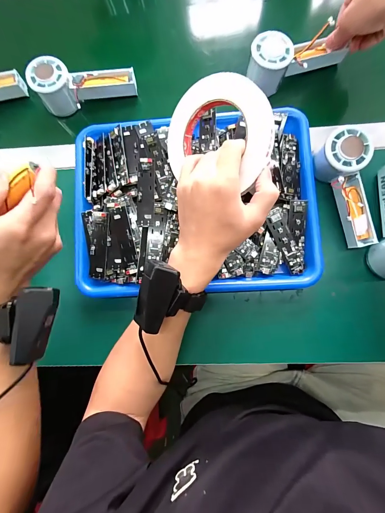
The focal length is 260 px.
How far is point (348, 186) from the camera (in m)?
0.317
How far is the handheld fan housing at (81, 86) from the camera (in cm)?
39.4
